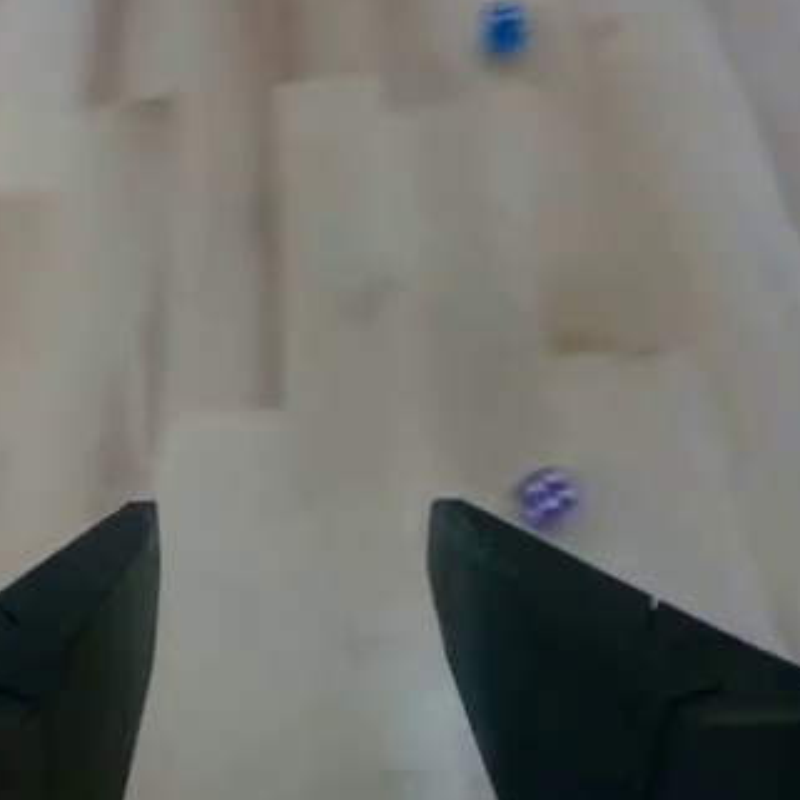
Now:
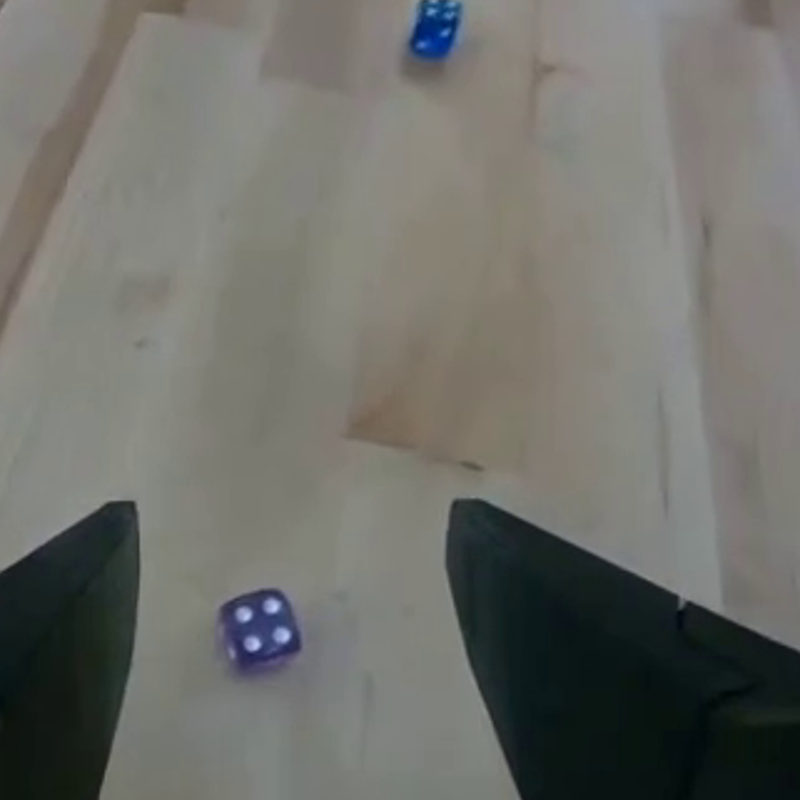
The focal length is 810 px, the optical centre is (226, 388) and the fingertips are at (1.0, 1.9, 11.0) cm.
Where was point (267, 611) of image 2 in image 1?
[548, 482]
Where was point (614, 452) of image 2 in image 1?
[750, 312]
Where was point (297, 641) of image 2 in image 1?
[575, 496]
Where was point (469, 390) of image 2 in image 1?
[628, 298]
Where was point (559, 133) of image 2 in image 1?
[628, 78]
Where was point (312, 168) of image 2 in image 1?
[453, 166]
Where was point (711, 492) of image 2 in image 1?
out of view
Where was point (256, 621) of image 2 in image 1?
[541, 490]
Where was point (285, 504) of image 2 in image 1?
[527, 413]
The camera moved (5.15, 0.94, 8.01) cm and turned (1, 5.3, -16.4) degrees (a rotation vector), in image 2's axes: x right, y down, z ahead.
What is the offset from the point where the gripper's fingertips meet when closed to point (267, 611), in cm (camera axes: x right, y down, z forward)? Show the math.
Same point in image 1: (548, 482)
Lens distortion: small
With the camera's turn undone = (548, 482) rotated by (-1, -5.3, 16.4) degrees = (426, 568)
Parallax in x = 426 - 267 = 159 px
Pixels from centre = 426 - 226 = 200 px
Depth = (focal length × move right - pixels from centre × move ahead) / parallax = (810 × 5.15 - 200 × 8.01) / 159 = (4171.5 - 1602) / 159 = 2569.5 / 159 = 16.2 cm
Right of the camera = (x - centre x) × depth / focal length = (267 - 226) × 16.2 / 810 = 0.8 cm
Down from the camera = (y - centre y) × depth / focal length = (611 - 388) × 16.2 / 810 = 4.5 cm
From the fingertips = (right, down, depth) - fingertips = (0.8, 4.5, 16.2) - (1.0, 1.9, 11.0) = (-0.2, 2.6, 5.2) cm
Between the fingers? no
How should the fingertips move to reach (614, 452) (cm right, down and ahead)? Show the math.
Same point in image 1: (750, 312)
Lens distortion: small, but the parallax is too slight for a reliable depth
Estimated depth ≈ 19.7 cm
Right of the camera = (x - centre x) × depth / focal length = (614 - 226) × 19.7 / 810 = 9.4 cm
Down from the camera = (y - centre y) × depth / focal length = (452 - 388) × 19.7 / 810 = 1.6 cm
From the fingertips = (right, down, depth) - fingertips = (9.4, 1.6, 19.7) - (1.0, 1.9, 11.0) = (8.4, -0.3, 8.7) cm
Between the fingers? no
